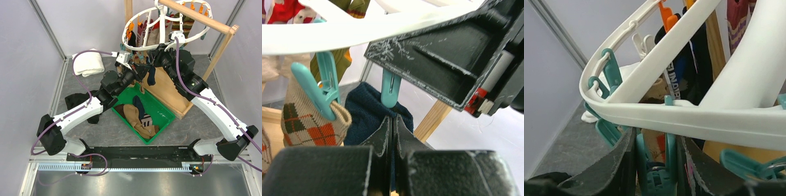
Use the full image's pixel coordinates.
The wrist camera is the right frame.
Q1. The distance from the gripper fingertips to the teal clip located at x=658, y=184 is what? Report lengths in metres. A rough figure will do. Leave out the unit.
A1. 0.03

